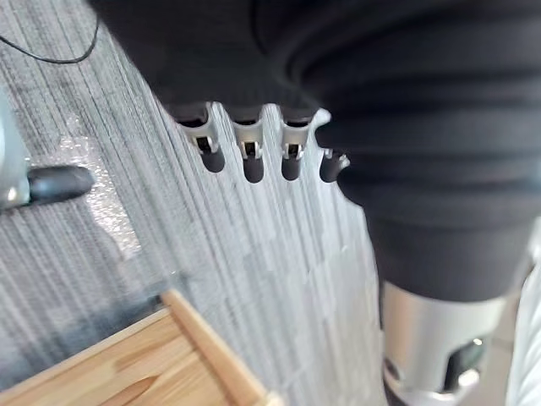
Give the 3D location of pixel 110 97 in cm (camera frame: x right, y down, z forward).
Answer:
(-33.1, -22.6, 50.1)

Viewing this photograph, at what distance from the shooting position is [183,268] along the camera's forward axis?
2.049 feet

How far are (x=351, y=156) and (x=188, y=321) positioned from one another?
50.6cm

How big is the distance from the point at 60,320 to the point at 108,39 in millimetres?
549

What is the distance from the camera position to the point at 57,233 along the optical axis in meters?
0.471

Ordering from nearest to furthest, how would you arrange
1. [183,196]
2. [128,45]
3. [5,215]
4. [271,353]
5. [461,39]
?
1. [461,39]
2. [128,45]
3. [5,215]
4. [183,196]
5. [271,353]

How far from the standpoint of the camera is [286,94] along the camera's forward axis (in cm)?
8.1

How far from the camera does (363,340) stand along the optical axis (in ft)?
3.860

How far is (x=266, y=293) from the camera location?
2.635 ft

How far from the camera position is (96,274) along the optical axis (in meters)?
0.515

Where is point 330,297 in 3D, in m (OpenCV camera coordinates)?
(0.207, 0.332, 0.995)

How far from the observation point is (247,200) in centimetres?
72.1

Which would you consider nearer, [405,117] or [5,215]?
[405,117]

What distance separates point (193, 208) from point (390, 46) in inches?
24.50

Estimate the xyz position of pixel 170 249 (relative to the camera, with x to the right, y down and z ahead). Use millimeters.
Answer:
(-254, 87, 600)

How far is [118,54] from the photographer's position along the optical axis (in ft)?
1.647

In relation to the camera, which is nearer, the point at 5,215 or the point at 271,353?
the point at 5,215

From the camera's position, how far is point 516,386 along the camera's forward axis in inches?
44.95

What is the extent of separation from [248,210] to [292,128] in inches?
23.41

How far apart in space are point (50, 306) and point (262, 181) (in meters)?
0.539

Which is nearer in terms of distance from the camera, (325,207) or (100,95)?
(100,95)

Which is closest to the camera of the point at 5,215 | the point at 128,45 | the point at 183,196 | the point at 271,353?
the point at 128,45

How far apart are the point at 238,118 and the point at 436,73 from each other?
9.1cm
